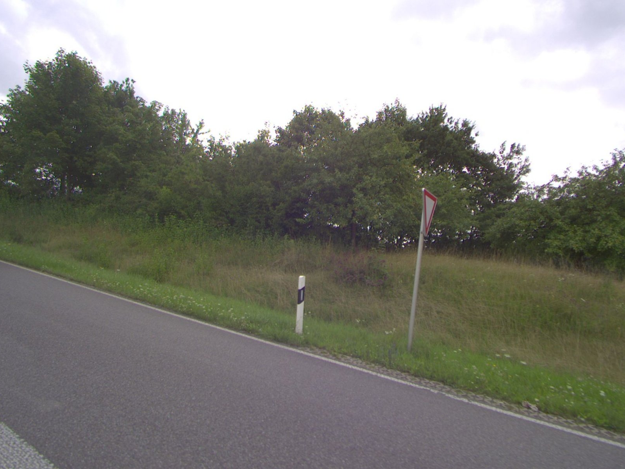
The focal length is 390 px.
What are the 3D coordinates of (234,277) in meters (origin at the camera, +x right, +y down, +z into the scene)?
(-2.56, 1.37, 12.72)

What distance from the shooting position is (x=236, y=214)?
696 inches

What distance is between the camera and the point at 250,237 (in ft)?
52.2

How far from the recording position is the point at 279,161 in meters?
17.8

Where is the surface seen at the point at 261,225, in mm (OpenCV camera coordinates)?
(-2217, -358, 16948)

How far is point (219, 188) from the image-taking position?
17884mm

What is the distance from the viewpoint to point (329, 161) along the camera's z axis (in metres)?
15.9

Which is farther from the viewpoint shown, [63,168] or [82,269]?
[63,168]

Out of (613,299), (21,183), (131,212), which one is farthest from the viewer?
(21,183)

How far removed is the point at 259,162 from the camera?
17.5 m

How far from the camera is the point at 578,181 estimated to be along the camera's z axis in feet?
64.5

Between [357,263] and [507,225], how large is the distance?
10.2 meters

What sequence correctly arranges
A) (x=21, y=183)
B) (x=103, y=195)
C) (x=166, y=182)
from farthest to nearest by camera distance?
(x=21, y=183), (x=103, y=195), (x=166, y=182)

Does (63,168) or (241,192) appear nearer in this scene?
(241,192)

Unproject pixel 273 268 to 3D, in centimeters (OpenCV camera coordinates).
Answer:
(-137, 114, 1342)

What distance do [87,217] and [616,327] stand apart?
22.5 metres

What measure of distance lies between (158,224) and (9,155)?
16159 mm

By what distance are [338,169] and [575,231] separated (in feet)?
36.6

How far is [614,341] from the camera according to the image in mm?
9148

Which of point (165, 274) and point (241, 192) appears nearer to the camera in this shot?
point (165, 274)

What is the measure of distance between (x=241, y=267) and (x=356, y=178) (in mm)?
6226

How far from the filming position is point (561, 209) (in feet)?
61.6

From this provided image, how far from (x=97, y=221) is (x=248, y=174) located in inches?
349
